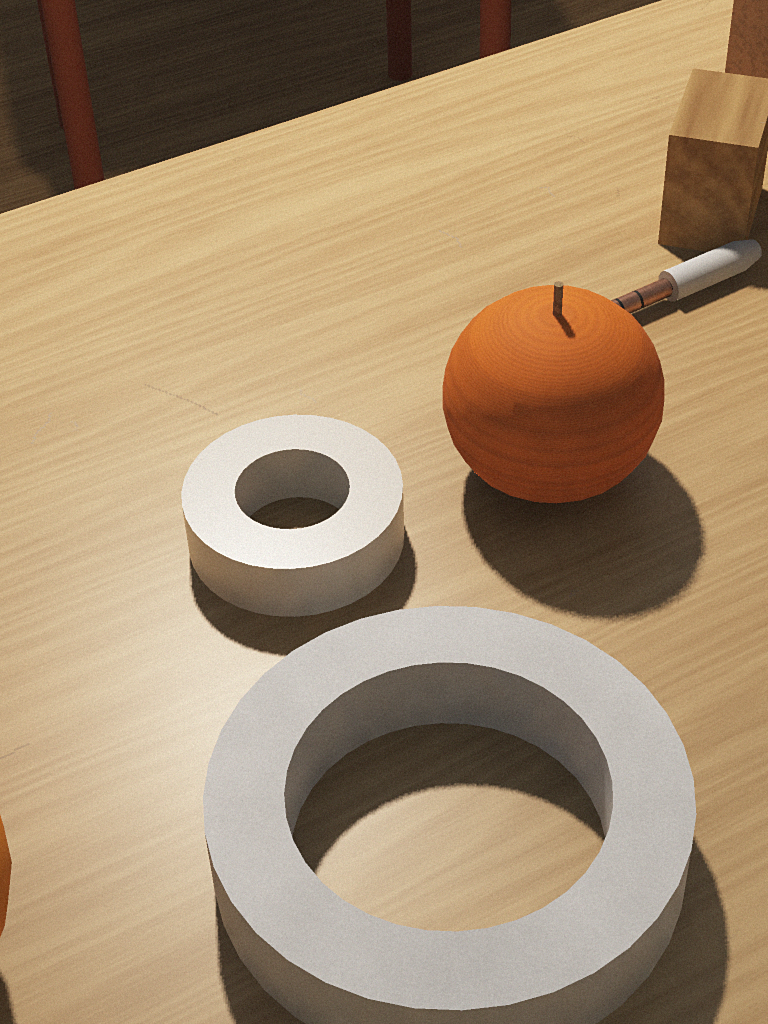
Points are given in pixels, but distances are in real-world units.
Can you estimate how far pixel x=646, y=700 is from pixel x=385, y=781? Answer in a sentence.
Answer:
The distance separating pixel x=385, y=781 and pixel x=646, y=700 is roughly 2.7 in.
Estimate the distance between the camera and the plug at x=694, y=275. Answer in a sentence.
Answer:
In camera coordinates, the plug at x=694, y=275 has a depth of 22.2 in.
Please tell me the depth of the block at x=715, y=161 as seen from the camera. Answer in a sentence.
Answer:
The distance between the lens and the block at x=715, y=161 is 22.1 in.
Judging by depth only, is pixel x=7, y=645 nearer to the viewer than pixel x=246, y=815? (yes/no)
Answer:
No.
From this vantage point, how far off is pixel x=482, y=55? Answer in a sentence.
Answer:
From the look of it, pixel x=482, y=55 is 62.2 in from the camera.
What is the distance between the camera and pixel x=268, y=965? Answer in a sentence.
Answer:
From the lens, pixel x=268, y=965 is about 15.1 in away.
